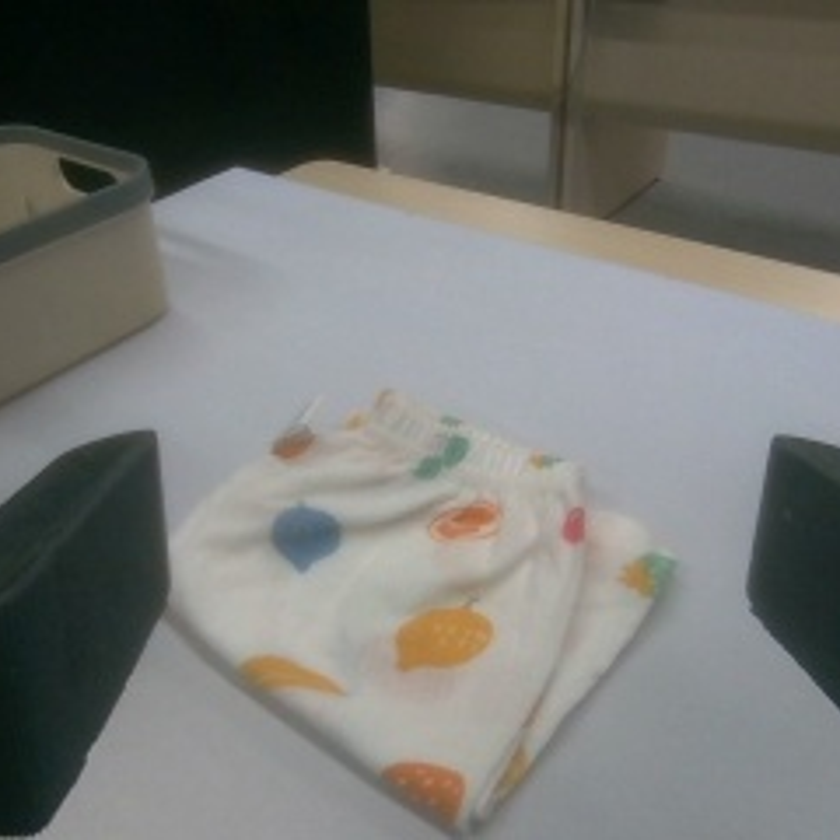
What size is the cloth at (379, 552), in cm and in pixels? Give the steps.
Physical span ≈ 15.3 cm
Edge pixels: (260, 459), (575, 705)
Span in pixels = sqrt((575 - 260)^2 + (705 - 459)^2) = 400 px
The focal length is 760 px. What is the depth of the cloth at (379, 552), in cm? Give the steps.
Distance = focal length * physical span / span in pixels = 760 * 15.3 / 400 = 29.1 cm
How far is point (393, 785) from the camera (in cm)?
22.7
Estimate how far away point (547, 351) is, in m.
0.41
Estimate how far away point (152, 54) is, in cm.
114.4
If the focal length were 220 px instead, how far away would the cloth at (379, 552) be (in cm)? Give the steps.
Distance = focal length * physical span / span in pixels = 220 * 15.3 / 400 = 8.4 cm
